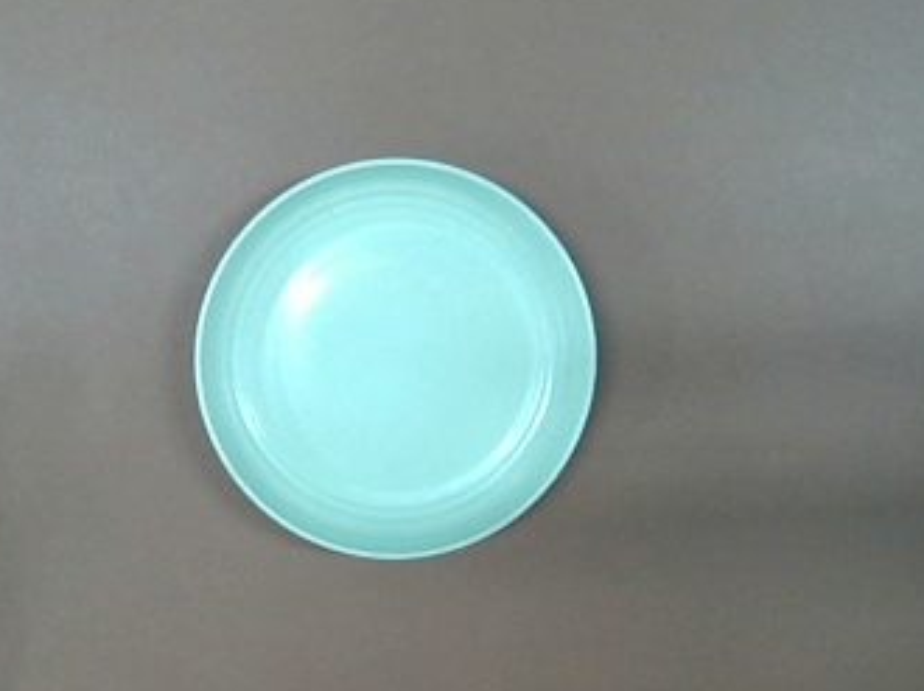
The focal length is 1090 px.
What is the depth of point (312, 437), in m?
0.561
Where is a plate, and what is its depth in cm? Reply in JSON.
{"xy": [393, 328], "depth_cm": 55.3}
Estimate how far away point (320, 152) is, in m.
0.546
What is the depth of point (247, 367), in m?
0.552
